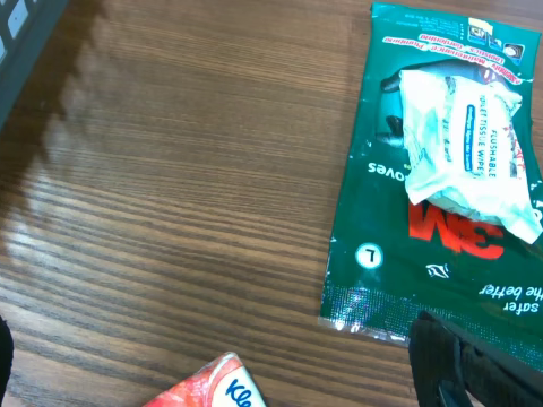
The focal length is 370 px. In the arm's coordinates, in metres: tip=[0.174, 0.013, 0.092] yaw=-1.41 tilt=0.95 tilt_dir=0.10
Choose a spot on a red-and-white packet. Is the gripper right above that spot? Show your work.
Red-and-white packet: pixel (222, 386)
Going straight down, the gripper lands at: (198, 366)
Offset right in the image ≈ 0.012 m
Offset up in the image ≈ -0.009 m
Image right, in the arm's axes = (cos(yaw), sin(yaw)) = (cos(-1.41), sin(-1.41)) = (0.160, -0.987)
Image up, in the arm's axes = (-sin(yaw), cos(yaw)) = (0.987, 0.160)
Move = offset right * image right + offset up * image up = 0.012 * (0.160, -0.987) + (-0.009) * (0.987, 0.160) = (-0.007, -0.013) m
Goal = tip + move = (0.174, 0.013) + (-0.007, -0.013) = (0.167, 0.000) m
Distance to move = sqrt((-0.007)^2 + (-0.013)^2) = 0.015 m
Lined up (within 0.02 m)? 0.015 < 0.02, so yes
